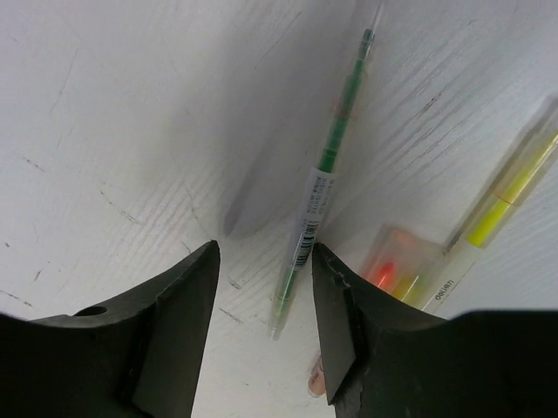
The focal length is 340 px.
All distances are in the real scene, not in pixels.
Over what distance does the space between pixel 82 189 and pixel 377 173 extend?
0.126m

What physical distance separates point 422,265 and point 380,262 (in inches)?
0.66

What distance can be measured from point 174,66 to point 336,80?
0.180 feet

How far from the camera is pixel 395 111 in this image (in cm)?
11.3

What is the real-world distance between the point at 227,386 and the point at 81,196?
0.150m

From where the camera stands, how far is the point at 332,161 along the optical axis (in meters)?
0.126

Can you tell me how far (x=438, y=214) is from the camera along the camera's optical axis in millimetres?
131

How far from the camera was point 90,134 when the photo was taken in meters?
0.135

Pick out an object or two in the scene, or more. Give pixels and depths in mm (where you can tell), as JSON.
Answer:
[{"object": "green pen", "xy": [320, 183], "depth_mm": 132}, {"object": "orange-tipped clear pen", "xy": [397, 266]}, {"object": "yellow pen", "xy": [513, 186], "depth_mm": 118}]

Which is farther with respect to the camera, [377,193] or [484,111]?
[377,193]

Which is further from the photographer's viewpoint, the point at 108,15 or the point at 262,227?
the point at 262,227

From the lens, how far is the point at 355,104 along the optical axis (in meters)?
0.114

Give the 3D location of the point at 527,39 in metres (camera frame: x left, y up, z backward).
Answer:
(-0.071, 0.050, -0.097)

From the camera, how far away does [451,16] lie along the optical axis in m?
0.096

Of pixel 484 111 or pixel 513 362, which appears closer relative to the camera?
pixel 513 362

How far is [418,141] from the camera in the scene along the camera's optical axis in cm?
11.7

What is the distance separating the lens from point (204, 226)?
0.500 feet

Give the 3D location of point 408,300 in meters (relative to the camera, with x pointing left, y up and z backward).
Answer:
(-0.057, -0.038, -0.150)
